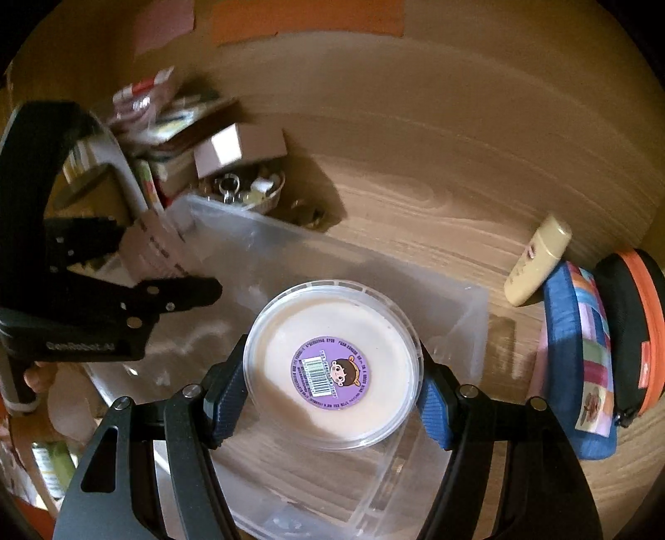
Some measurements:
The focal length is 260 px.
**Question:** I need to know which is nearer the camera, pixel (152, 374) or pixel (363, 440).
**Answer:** pixel (363, 440)

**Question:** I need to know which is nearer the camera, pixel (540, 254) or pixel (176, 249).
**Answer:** pixel (176, 249)

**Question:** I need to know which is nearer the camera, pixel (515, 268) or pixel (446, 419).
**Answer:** pixel (446, 419)

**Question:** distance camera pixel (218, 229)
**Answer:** about 0.22 m

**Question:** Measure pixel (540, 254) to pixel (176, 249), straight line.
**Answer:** about 0.28 m

